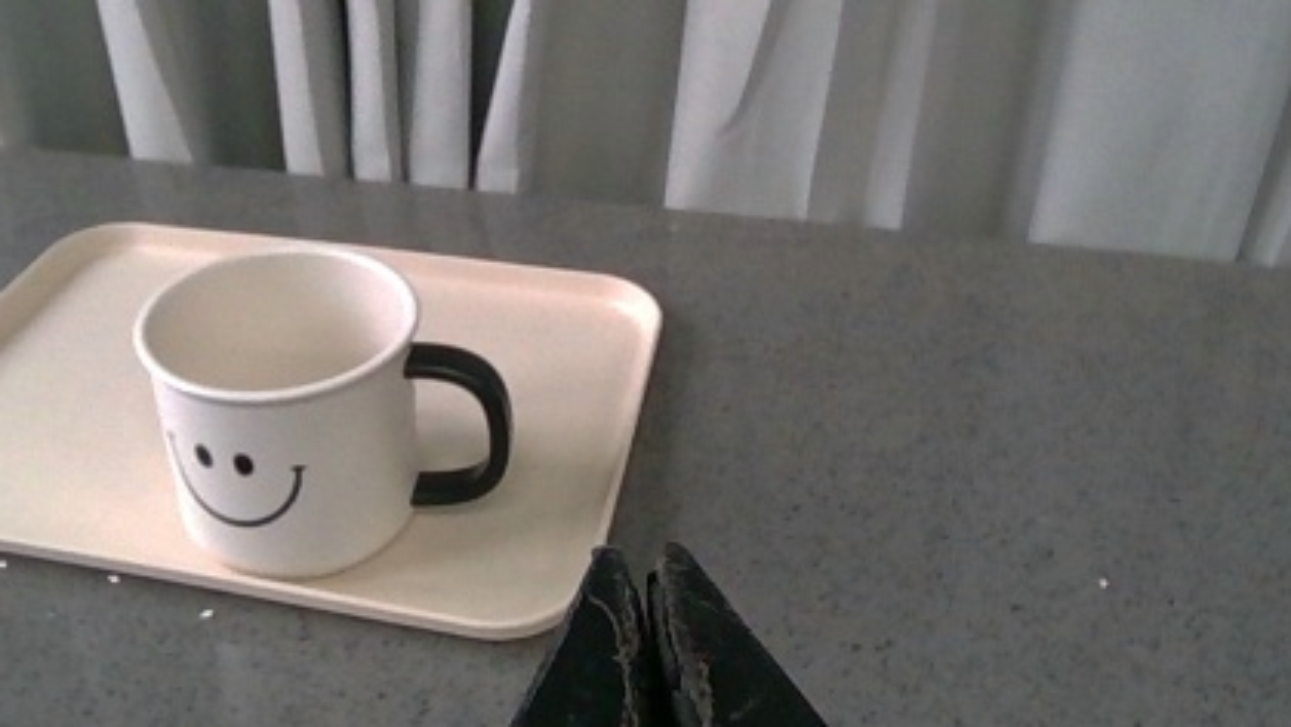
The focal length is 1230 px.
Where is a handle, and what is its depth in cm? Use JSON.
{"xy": [429, 361], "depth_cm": 41.6}
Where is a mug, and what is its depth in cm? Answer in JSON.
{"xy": [278, 355], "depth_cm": 46.6}
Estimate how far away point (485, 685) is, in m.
0.395
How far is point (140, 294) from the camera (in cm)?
59.3
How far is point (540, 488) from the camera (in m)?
0.473
